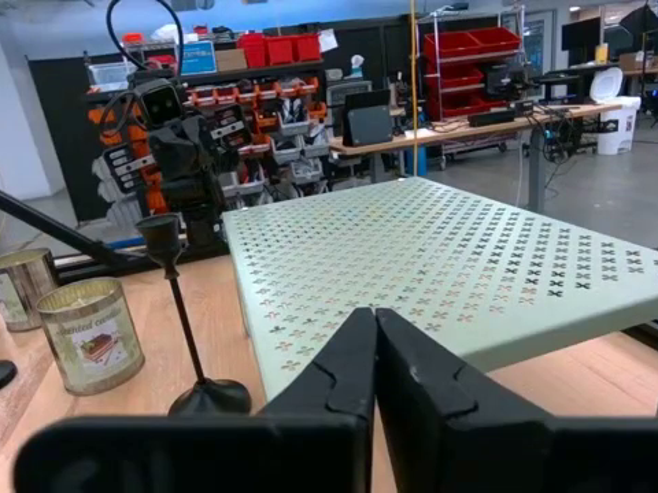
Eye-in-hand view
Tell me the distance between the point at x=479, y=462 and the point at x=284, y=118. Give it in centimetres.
233.4 centimeters
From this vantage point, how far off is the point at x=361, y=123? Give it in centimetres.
231.4 centimeters
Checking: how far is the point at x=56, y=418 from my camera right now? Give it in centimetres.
38.9 centimeters
